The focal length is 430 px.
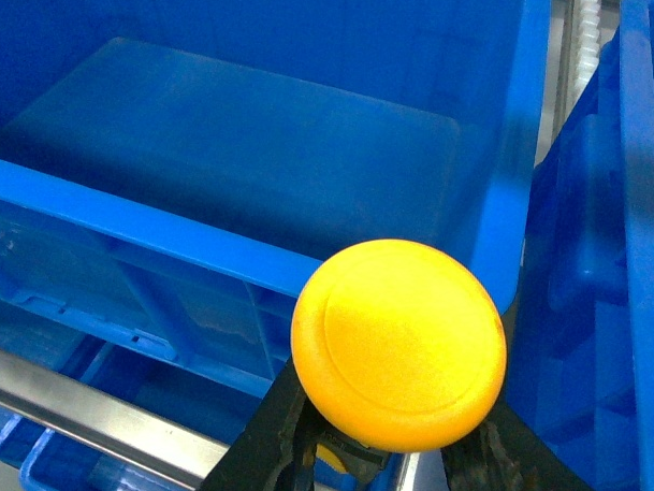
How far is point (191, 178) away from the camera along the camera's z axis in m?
0.39

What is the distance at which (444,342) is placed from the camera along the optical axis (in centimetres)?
6.9

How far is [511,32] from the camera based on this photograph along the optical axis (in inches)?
10.10

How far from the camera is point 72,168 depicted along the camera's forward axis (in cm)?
39.4

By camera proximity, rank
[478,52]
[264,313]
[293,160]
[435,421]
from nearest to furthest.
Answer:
[435,421] < [264,313] < [478,52] < [293,160]

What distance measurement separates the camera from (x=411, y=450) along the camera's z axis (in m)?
0.07

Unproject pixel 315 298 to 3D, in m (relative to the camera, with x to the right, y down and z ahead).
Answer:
(-0.002, 0.009, 0.073)

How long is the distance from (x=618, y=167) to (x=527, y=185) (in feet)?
0.21

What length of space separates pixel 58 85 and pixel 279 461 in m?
0.52

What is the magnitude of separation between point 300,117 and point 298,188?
0.289ft

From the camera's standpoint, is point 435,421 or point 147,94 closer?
point 435,421

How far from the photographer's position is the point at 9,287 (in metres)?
0.28

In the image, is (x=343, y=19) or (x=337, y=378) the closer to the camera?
(x=337, y=378)

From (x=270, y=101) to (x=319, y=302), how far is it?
408mm

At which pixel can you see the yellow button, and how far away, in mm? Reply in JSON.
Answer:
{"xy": [400, 342], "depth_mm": 69}

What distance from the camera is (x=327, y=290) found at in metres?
0.07

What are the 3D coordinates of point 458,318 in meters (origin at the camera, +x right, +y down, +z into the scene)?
(0.022, 0.012, 0.072)

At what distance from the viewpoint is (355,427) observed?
0.07 meters
